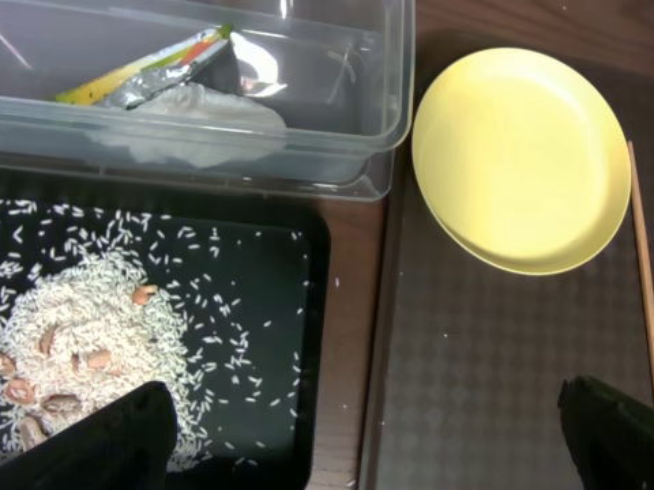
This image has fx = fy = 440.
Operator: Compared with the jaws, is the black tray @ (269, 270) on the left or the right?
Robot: left
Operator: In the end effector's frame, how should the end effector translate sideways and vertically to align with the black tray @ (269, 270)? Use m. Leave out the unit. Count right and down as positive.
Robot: (-0.067, 0.081)
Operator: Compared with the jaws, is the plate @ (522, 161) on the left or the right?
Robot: right
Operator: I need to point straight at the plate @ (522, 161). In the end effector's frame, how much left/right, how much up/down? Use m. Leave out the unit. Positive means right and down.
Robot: (0.130, 0.025)
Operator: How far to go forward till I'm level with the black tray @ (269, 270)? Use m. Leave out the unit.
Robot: 0.203
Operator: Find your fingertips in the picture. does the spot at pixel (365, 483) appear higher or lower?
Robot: lower
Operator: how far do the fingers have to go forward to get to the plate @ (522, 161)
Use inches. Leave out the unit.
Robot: 11.3
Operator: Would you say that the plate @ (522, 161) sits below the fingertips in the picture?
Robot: no
